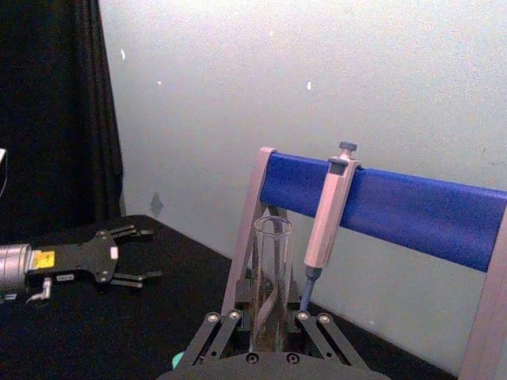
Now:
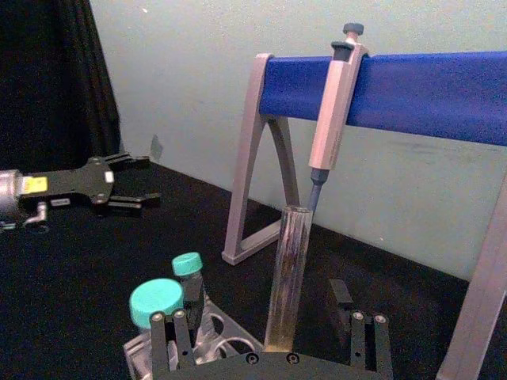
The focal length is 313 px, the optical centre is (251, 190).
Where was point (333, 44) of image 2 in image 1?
[330, 160]
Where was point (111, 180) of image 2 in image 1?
[115, 256]
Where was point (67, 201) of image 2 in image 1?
[72, 277]
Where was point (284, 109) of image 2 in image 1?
[284, 202]
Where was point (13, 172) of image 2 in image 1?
[24, 247]
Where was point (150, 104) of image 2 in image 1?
[155, 163]
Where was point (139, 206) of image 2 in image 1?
[141, 285]
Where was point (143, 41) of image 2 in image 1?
[155, 108]
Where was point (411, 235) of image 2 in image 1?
[400, 322]
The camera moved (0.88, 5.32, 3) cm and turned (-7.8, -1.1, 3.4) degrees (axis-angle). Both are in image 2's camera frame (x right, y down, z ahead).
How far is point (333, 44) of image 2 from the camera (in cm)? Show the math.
Match in image 1: (330, 160)
Lens distortion: small
Without the rotation = (330, 160) rotated by (7.8, 1.1, -3.4) degrees = (335, 111)
Disparity in y = 111 - 44 = 67 px
Pixels from centre = 111 - 190 = -79 px
Depth = (focal length * move down - pixels from centre * move ahead) / disparity = (313 * 5.32 - (-79) * 3) / 67 = (1665.16 - (-237)) / 67 = 1902.16 / 67 = 28.4 cm
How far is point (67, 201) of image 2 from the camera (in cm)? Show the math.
Match in image 1: (72, 277)
Lens distortion: small
Without the rotation = (72, 277) rotated by (7.8, 1.1, -3.4) degrees = (89, 242)
Disparity in y = 242 - 201 = 41 px
Pixels from centre = 242 - 190 = 52 px
Depth = (focal length * move down - pixels from centre * move ahead) / disparity = (313 * 5.32 - 52 * 3) / 41 = (1665.16 - 156) / 41 = 1509.16 / 41 = 36.8 cm
